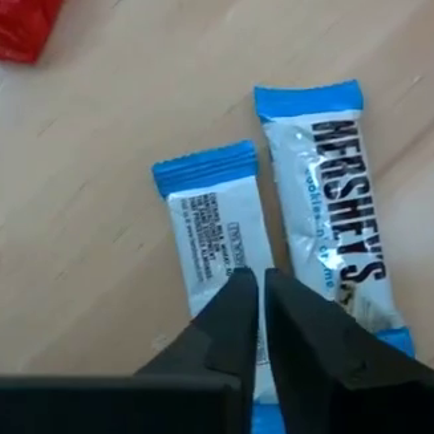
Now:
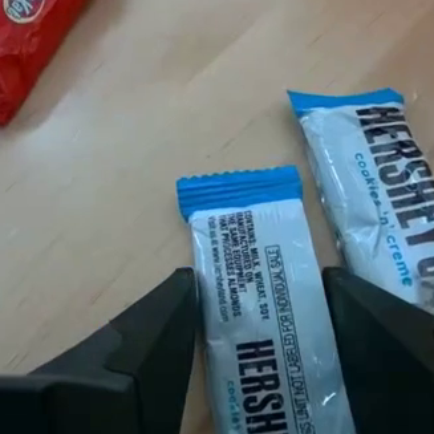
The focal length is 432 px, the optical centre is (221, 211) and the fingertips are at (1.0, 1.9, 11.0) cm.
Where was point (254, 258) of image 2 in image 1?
[219, 233]
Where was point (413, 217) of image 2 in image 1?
[345, 229]
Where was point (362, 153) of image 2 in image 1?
[312, 169]
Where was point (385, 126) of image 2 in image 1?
[336, 142]
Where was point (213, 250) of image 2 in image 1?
[187, 227]
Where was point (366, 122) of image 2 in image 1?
[319, 138]
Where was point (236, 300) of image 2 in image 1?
[208, 266]
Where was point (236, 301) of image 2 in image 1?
[208, 267]
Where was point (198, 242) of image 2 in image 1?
[175, 219]
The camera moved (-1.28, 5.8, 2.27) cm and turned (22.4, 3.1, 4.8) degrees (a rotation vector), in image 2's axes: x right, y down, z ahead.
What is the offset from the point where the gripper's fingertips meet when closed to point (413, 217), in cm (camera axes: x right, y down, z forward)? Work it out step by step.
Same point in image 1: (345, 229)
Lens distortion: small
Corrected for the turn = (345, 229) rotated by (-22.4, -3.1, -4.8) degrees = (339, 398)
Shift in y = 398 − 217 = 181 px
Pixels from centre = 398 − 211 = 187 px
Depth = (focal length × move down − pixels from centre × move ahead) / shift = (432 × 5.8 − 187 × 2.27) / 181 = (2505.6 − 424.49) / 181 = 2081.11 / 181 = 11.5 cm
Right of the camera = (x − centre x) × depth / focal length = (413 − 221) × 11.5 / 432 = 5.1 cm
Down from the camera = (y − centre y) × depth / focal length = (217 − 211) × 11.5 / 432 = 0.2 cm
Offset = (right, down, depth) − fingertips = (5.1, 0.2, 11.5) − (1.0, 1.9, 11.0) = (4.1, -1.7, 0.5) cm
Between the fingers? maybe
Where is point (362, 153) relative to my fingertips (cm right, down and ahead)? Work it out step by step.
Same point in image 1: (312, 169)
Lens distortion: small
Corrected for the turn = (312, 169) rotated by (-22.4, -3.1, -4.8) degrees = (294, 334)
Shift in y = 334 − 153 = 181 px
Pixels from centre = 334 − 211 = 123 px
Depth = (focal length × move down − pixels from centre × move ahead) / shift = (432 × 5.8 − 123 × 2.27) / 181 = (2505.6 − 279.21) / 181 = 2226.39 / 181 = 12.3 cm
Right of the camera = (x − centre x) × depth / focal length = (362 − 221) × 12.3 / 432 = 4.0 cm
Down from the camera = (y − centre y) × depth / focal length = (153 − 211) × 12.3 / 432 = -1.7 cm
Offset = (right, down, depth) − fingertips = (4.0, -1.7, 12.3) − (1.0, 1.9, 11.0) = (3.0, -3.6, 1.3) cm
Between the fingers? no
